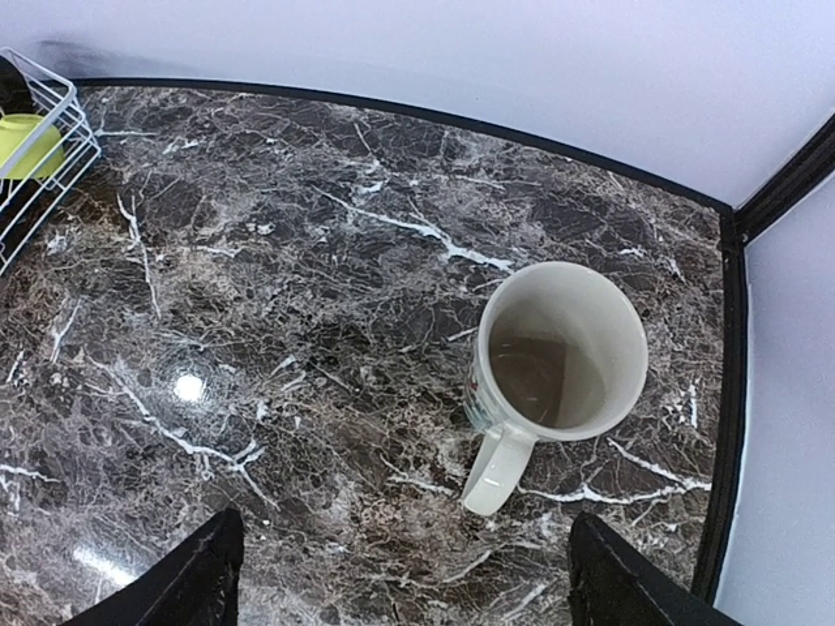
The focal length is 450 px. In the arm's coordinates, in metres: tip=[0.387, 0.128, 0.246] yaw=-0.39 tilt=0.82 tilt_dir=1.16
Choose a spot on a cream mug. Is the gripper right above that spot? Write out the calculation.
Cream mug: pixel (559, 350)
Spot straight below the gripper: (401, 499)
Gap right in the image: about 0.113 m
Gap up in the image: about 0.101 m
Image right, in the arm's axes = (cos(yaw), sin(yaw)) = (cos(-0.39), sin(-0.39)) = (0.925, -0.380)
Image up, in the arm's axes = (-sin(yaw), cos(yaw)) = (0.380, 0.925)
Move = gap right * image right + gap up * image up = 0.113 * (0.925, -0.380) + 0.101 * (0.380, 0.925) = (0.143, 0.050) m
New position = tip + move = (0.387, 0.128) + (0.143, 0.050) = (0.530, 0.178) m
Distance to move = sqrt(0.143^2 + 0.050^2) = 0.151 m
Lined up (within 0.02 m)? 0.151 >= 0.02, so no
